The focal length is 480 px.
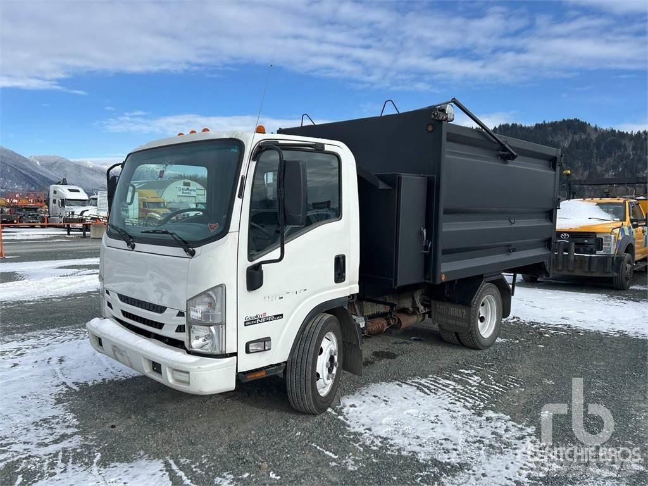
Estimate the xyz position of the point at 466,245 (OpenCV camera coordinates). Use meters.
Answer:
(1.59, 0.03, 5.32)

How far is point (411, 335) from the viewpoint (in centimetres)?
675

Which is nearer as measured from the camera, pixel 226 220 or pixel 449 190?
pixel 226 220

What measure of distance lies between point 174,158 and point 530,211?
4993mm

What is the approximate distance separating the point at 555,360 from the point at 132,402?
4721 millimetres

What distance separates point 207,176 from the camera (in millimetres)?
3623

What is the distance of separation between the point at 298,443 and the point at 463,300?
2.99 metres

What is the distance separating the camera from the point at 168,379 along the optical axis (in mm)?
3354

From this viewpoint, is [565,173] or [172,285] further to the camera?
[565,173]

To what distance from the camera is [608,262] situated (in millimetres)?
10141

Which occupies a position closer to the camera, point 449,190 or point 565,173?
point 449,190

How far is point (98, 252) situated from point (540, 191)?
16.2 metres

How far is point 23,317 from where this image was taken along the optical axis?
24.2 ft

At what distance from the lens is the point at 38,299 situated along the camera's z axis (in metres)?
8.81

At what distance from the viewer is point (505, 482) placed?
3148 millimetres

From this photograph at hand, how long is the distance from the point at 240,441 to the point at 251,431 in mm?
162

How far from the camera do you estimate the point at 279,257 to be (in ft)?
11.7

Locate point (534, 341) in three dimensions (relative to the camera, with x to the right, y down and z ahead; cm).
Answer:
(288, 135, 653)

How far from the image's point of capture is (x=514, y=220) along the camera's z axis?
20.7 feet

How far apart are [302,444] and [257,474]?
19.0 inches

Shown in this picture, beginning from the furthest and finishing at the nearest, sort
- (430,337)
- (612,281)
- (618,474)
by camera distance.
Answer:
(612,281), (430,337), (618,474)

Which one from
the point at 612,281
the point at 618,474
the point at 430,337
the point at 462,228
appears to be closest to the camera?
the point at 618,474

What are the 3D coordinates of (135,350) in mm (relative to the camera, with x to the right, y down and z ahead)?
(-1404, 805, 3555)
